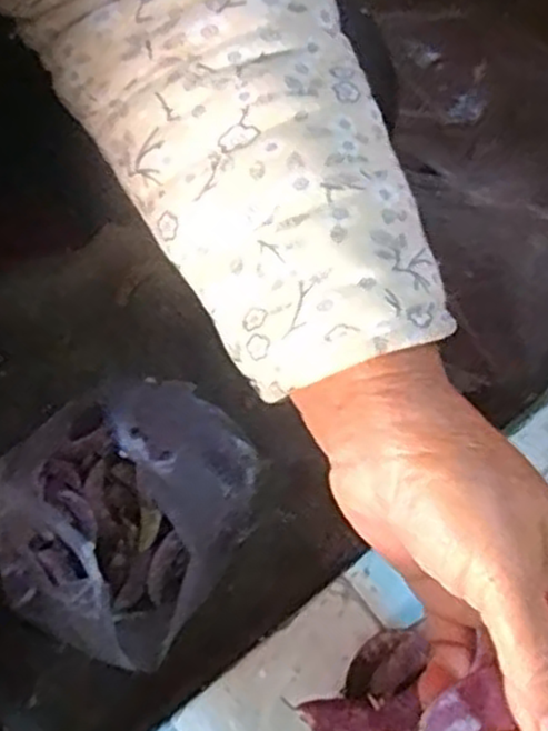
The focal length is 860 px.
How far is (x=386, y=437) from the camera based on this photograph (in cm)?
29.2

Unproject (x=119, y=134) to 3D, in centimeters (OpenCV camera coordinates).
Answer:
(-5.8, -8.8, 32.4)

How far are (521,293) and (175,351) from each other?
36.4 centimetres

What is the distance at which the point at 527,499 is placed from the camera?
283mm

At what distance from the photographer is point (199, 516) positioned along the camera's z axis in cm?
70.4

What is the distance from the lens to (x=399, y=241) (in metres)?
0.300

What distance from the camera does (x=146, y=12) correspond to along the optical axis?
0.304 meters

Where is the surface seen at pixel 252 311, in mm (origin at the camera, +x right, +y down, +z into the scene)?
(-7, -20, 305)

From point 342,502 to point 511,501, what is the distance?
6.6cm

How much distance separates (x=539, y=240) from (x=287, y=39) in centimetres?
35.0

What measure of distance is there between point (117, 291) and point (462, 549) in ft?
2.060

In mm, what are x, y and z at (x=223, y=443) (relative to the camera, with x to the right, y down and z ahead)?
(-45, 70, 794)

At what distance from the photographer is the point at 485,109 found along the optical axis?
0.687m

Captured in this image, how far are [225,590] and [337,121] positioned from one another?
0.591 meters

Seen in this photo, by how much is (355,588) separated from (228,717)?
80 millimetres

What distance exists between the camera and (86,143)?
2.741 ft

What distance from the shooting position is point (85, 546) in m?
0.636

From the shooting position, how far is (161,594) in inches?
31.05
